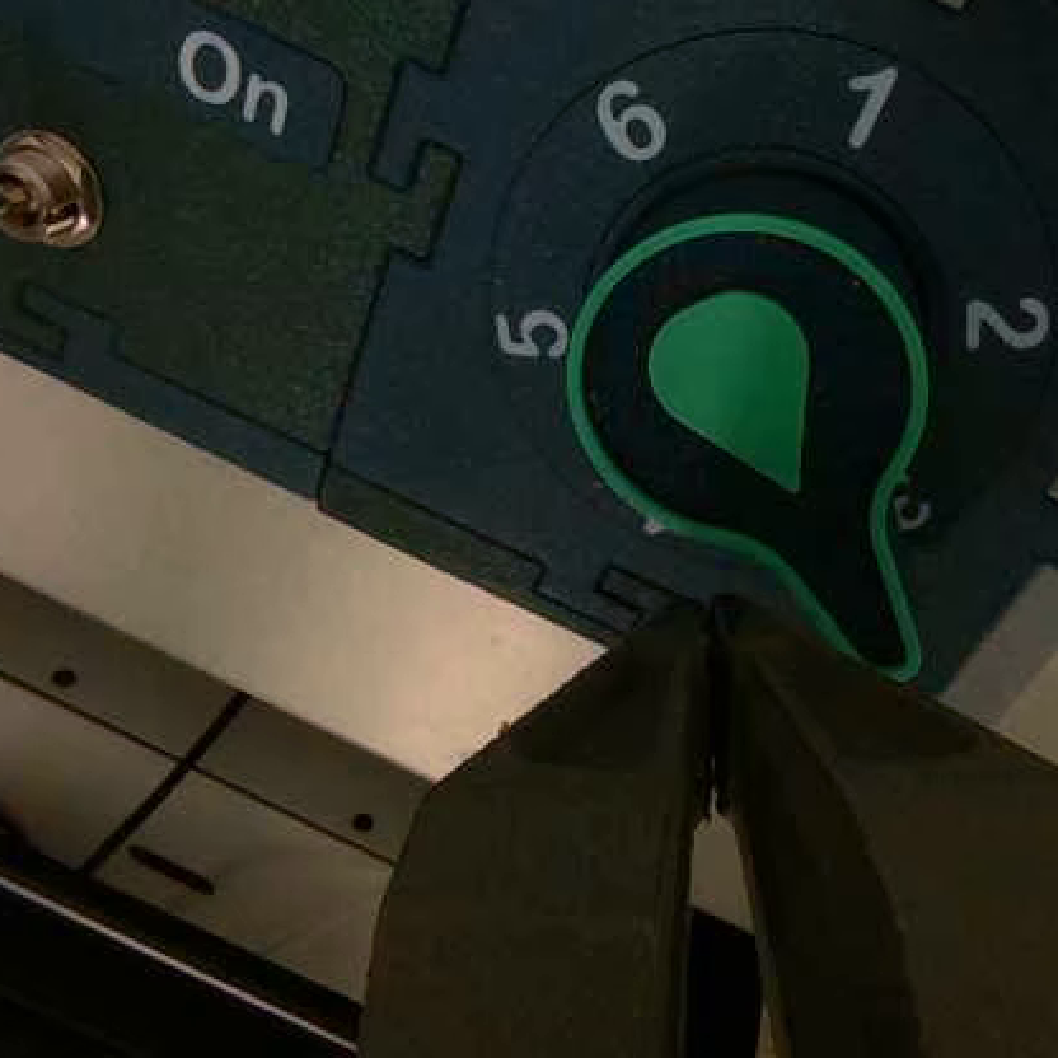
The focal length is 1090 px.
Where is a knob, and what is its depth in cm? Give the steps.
Location: (746, 413)
Edges: (575, 434), (916, 446)
Size in pixels = √((916 − 575)² + (446 − 434)²) = 341 px
Real size ≈ 3.9 cm
Distance from the camera = focal length × real size ÷ size in pixels = 1090 × 3.9 ÷ 341 = 12.5 cm
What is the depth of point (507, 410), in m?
0.154
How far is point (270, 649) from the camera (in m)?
0.311
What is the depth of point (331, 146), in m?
0.141
